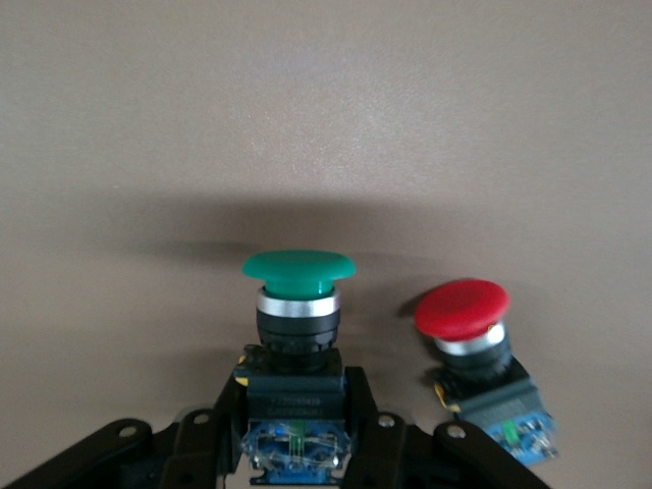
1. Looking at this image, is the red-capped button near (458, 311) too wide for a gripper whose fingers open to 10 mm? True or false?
true
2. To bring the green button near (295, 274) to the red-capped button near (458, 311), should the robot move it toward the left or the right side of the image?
right
